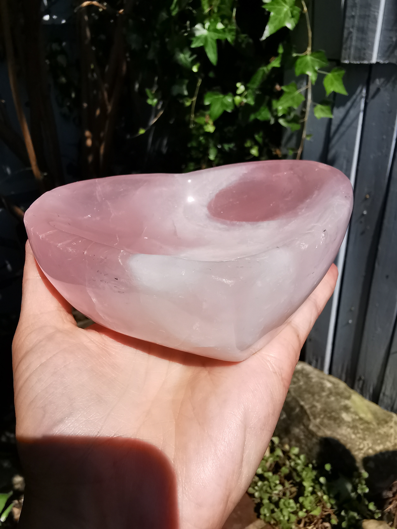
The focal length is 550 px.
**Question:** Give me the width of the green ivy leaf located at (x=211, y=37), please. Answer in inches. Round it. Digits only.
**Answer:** 2

